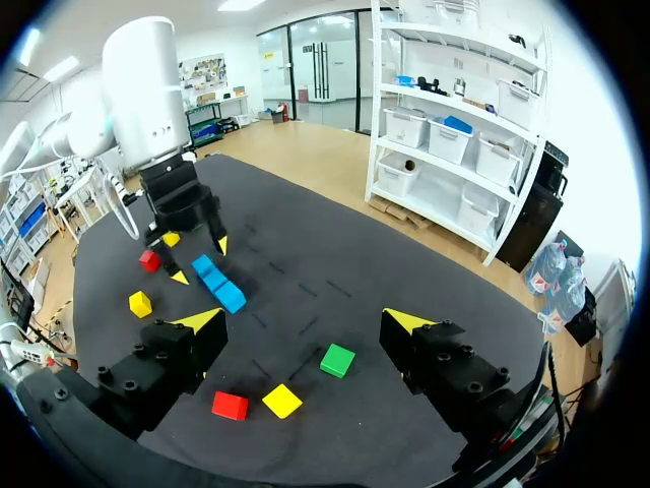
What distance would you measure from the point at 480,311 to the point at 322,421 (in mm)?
290

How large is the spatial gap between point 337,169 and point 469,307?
2.088 m

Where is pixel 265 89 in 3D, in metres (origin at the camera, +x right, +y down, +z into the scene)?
(-0.941, -3.030, 3.608)

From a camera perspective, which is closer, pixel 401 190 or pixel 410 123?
pixel 410 123

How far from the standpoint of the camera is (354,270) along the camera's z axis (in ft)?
1.118

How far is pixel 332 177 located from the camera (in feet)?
6.733

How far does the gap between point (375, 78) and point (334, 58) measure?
2.257 m

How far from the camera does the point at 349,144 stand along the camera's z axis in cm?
273.1

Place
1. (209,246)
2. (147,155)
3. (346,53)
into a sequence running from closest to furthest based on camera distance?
(147,155) → (209,246) → (346,53)

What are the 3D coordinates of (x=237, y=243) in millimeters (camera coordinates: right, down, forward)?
(-143, 13, 397)

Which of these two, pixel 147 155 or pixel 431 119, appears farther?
pixel 431 119

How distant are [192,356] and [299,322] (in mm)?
226

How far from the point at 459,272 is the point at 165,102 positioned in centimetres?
50.2

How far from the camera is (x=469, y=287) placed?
293 millimetres

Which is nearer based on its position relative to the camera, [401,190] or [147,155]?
[147,155]

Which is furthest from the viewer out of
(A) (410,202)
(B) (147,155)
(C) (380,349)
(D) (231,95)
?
(D) (231,95)

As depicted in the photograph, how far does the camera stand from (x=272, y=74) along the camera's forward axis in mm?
3265

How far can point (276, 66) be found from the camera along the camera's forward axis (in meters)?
3.085

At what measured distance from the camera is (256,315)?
0.940 ft

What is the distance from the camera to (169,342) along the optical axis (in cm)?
5.9

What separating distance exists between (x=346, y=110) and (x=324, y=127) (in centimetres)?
51.5

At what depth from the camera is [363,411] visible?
0.183m

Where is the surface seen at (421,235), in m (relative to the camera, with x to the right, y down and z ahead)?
(0.798, -0.011, 1.407)
